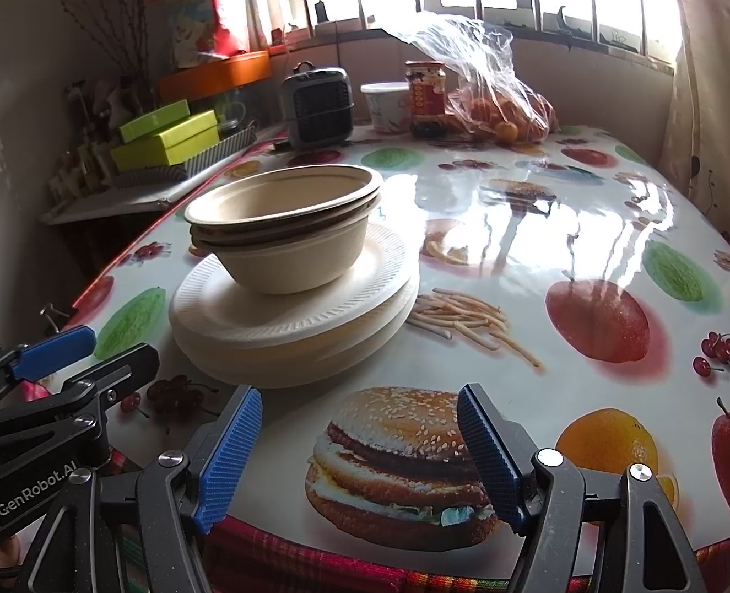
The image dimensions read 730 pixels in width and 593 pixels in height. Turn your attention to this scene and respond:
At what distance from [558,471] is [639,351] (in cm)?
16.2

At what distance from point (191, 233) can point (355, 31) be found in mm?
771

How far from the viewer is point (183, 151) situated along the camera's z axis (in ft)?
1.827

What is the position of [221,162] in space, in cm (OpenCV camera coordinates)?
(-29.2, -27.5, 61.3)

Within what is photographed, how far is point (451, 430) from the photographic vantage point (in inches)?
5.92

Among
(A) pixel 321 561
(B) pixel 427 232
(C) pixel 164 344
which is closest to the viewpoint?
(A) pixel 321 561

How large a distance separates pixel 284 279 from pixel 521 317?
148 millimetres

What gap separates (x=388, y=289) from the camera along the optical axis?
180mm

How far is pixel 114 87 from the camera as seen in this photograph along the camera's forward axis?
68.2 centimetres

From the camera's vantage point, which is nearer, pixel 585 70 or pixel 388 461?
pixel 388 461

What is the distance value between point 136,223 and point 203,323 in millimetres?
976

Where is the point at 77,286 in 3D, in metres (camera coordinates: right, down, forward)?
(-0.982, -0.036, 0.853)

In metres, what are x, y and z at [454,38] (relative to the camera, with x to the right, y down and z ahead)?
(0.162, -0.460, 0.460)

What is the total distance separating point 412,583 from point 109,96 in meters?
1.239

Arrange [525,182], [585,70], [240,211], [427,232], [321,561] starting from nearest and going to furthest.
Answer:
[321,561] < [240,211] < [427,232] < [525,182] < [585,70]

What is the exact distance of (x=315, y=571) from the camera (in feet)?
0.349

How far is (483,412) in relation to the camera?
9.2 cm

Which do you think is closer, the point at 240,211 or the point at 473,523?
the point at 473,523

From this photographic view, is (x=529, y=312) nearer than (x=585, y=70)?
Yes

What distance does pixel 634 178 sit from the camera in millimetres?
349

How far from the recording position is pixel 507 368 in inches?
6.79

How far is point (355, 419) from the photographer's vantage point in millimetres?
161

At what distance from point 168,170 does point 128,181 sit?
0.623 feet
